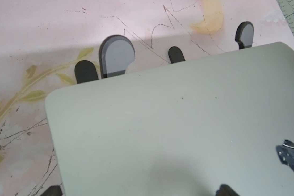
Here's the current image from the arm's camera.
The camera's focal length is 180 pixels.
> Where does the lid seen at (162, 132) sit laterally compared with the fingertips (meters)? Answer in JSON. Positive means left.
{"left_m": -0.016}
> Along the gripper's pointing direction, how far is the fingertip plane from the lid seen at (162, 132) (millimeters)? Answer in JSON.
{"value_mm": 33}
